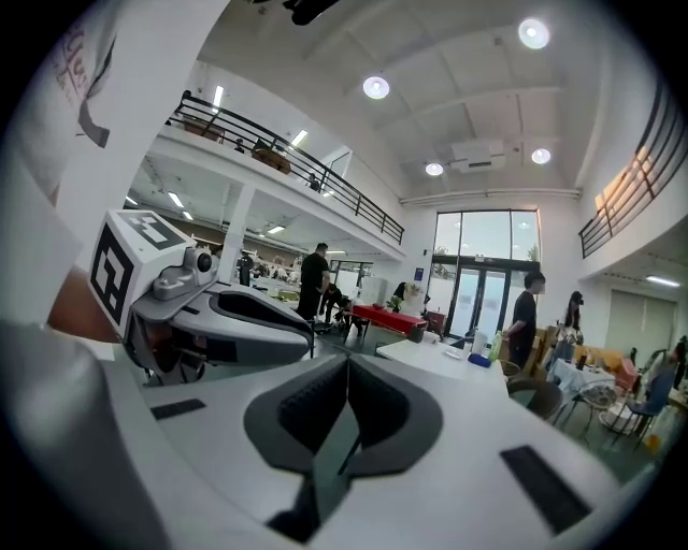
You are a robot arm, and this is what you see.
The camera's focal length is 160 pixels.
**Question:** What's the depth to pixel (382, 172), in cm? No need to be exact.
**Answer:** 508 cm

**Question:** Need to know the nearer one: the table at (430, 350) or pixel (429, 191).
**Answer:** The table at (430, 350)

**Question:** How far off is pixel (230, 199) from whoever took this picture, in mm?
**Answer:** 3467 mm

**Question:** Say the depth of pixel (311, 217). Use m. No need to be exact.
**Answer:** 3.69 m

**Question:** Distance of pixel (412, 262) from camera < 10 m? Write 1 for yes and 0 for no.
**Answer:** 1

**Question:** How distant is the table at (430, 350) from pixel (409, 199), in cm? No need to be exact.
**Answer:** 609 cm

